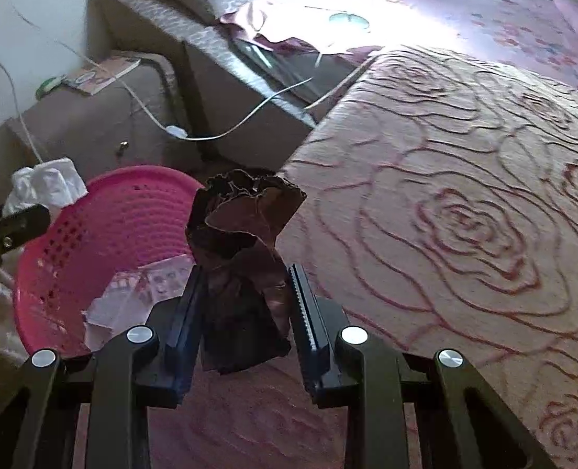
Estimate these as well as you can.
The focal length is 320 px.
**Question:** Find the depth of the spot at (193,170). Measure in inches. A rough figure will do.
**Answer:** Somewhere near 41 in.

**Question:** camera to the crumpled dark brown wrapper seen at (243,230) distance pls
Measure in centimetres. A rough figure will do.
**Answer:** Around 11 cm.

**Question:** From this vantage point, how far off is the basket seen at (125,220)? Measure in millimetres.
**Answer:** Estimated at 317 mm.

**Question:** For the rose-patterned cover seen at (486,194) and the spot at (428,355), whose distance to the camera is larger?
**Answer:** The rose-patterned cover seen at (486,194) is farther.

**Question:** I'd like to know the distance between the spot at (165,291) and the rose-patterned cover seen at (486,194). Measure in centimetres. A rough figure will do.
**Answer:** That's roughly 31 cm.

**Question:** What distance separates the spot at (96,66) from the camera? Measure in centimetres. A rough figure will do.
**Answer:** The depth is 78 cm.

